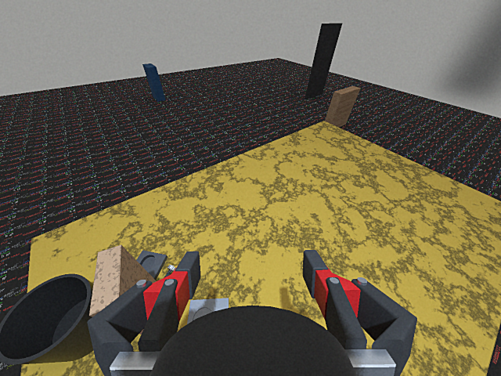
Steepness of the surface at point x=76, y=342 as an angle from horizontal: 87 degrees
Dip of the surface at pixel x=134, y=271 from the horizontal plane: 90 degrees
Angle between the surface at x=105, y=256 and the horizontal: 0 degrees
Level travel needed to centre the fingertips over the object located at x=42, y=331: 0.233 meters
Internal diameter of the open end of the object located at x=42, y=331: 0.079 meters
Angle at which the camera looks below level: 45 degrees
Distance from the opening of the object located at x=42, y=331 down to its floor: 0.070 meters
